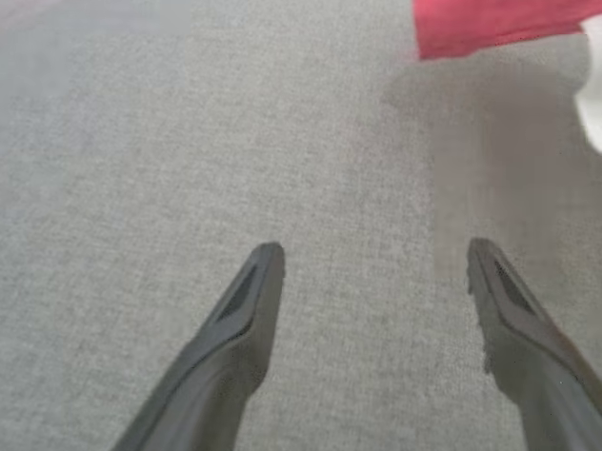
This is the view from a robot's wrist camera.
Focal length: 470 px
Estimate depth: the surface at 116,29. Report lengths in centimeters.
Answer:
Depth: 29.9 cm.
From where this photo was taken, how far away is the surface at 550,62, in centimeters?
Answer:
28.3 cm from the camera.
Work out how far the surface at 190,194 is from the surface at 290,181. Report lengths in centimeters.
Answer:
They're about 4.1 cm apart.
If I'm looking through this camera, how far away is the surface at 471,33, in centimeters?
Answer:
Looks like 14.7 cm.
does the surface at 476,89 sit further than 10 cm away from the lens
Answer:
Yes
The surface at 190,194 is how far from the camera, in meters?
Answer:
Looks like 0.197 m.
